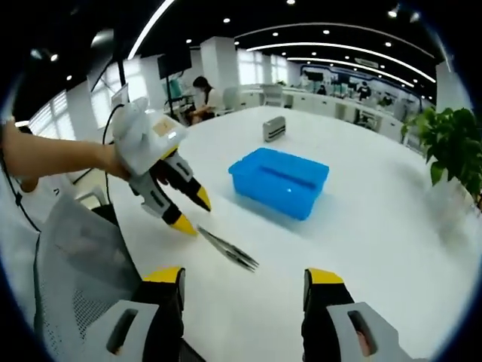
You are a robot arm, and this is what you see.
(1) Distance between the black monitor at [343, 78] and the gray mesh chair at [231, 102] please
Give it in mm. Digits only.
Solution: 3957
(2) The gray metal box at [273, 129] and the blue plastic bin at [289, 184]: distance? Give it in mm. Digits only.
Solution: 261
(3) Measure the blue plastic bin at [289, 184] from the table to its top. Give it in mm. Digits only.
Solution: 53
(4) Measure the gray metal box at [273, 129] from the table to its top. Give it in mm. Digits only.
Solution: 70
